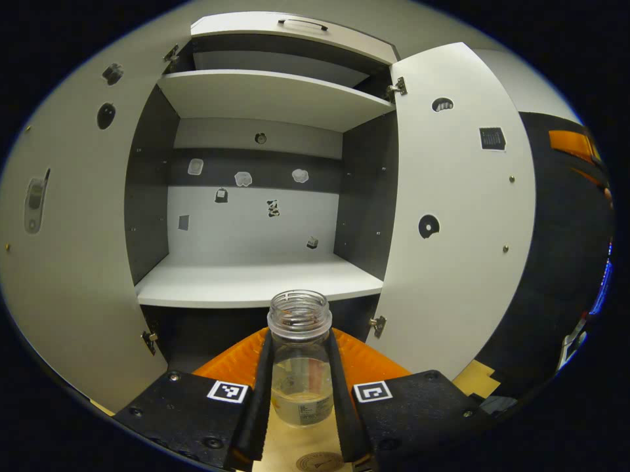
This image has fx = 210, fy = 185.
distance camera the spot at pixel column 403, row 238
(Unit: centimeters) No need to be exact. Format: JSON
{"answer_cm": 34}

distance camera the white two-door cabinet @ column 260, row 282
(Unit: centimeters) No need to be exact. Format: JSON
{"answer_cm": 37}

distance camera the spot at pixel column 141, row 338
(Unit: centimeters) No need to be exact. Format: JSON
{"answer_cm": 20}

